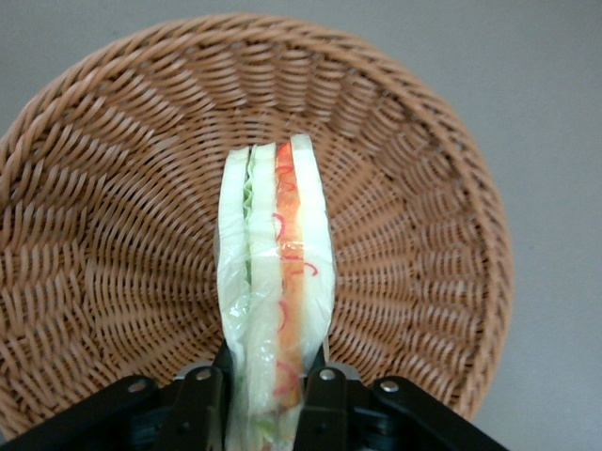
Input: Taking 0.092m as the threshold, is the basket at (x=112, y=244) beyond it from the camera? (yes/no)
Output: yes
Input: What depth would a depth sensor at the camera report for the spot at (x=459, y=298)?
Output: 0.220m
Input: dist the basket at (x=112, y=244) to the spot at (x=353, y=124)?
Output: 0.166m
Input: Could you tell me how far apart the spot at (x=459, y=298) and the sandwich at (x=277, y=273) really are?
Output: 0.136m
